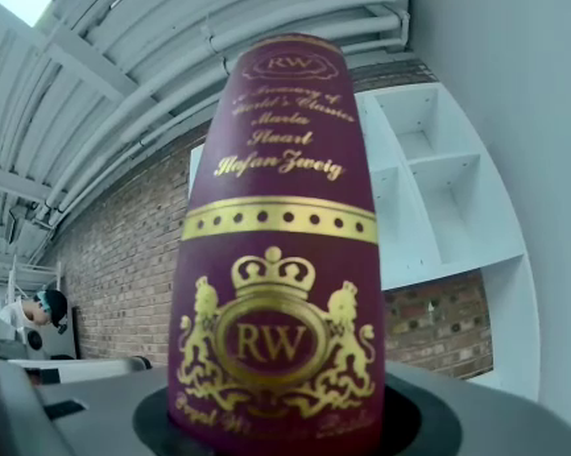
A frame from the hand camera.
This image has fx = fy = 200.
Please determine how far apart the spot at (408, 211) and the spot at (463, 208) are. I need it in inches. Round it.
13
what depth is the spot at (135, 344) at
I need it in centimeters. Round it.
104
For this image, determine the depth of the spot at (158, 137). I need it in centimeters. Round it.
150
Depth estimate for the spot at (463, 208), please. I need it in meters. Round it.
0.58
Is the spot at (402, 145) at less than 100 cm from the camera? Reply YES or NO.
YES.
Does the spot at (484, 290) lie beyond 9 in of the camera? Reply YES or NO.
YES.
